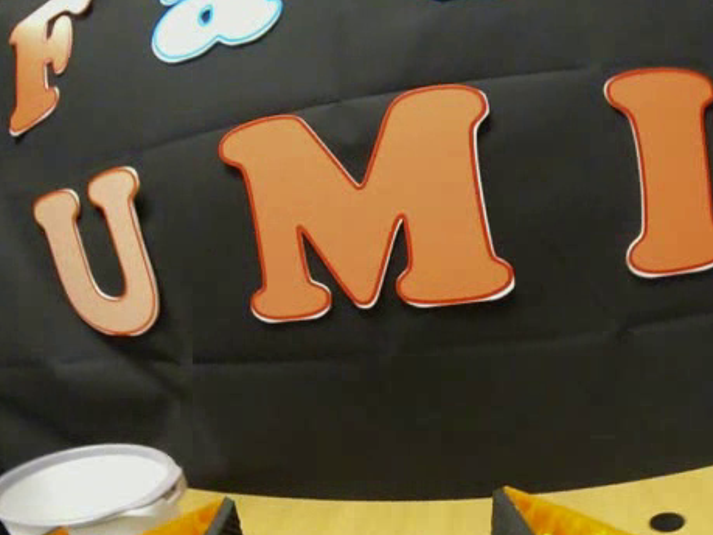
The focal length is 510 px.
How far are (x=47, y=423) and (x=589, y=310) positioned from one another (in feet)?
2.864

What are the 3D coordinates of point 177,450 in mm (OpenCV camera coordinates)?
(-276, 320, 688)

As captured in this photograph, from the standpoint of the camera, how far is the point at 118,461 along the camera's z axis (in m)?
0.460

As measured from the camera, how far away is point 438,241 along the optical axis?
1.856 ft

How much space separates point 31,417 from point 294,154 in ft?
2.271

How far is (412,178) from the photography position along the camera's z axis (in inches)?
22.08

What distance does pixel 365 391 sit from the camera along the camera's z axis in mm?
614

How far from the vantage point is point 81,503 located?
0.425m

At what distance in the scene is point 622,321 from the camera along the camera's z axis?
539 millimetres

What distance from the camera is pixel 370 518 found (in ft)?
1.984

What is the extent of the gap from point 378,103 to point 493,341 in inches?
13.68

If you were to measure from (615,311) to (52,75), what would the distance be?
915mm

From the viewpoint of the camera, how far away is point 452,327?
581 millimetres

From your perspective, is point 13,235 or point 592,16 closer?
point 592,16

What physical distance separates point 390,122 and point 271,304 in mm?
292

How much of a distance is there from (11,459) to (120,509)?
2.152ft

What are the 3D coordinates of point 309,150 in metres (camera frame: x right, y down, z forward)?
(-0.055, -0.159, 0.578)

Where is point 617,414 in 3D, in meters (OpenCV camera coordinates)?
(0.341, 0.213, 0.557)

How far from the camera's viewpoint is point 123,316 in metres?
0.661

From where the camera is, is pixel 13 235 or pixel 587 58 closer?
pixel 587 58
